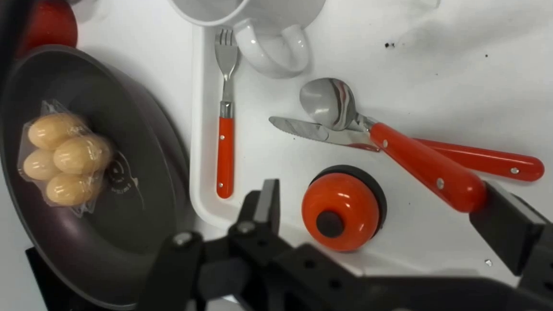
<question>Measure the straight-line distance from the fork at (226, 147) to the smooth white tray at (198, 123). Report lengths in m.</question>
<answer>0.036</answer>
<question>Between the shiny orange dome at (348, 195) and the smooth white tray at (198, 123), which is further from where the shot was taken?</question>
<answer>smooth white tray</answer>
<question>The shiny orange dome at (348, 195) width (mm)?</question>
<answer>63</answer>
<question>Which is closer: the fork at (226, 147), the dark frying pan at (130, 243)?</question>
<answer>fork</answer>
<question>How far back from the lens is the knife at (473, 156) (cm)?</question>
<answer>24.5</answer>
